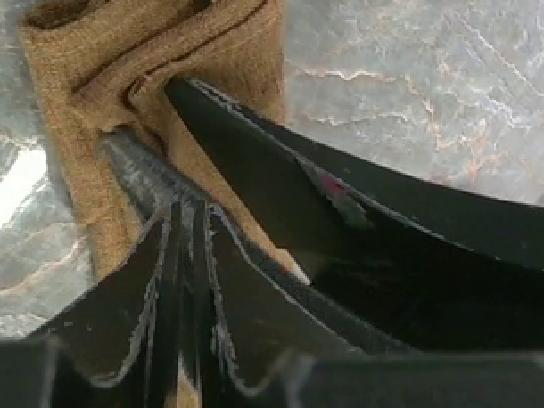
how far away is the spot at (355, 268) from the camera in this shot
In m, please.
From the viewpoint of this photo, the spot at (355, 268) is 0.200 m away.
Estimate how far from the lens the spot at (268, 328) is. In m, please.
The spot at (268, 328) sits 0.086 m from the camera.
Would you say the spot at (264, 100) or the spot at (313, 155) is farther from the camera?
Of the spot at (264, 100) and the spot at (313, 155), the one sitting further away is the spot at (264, 100).
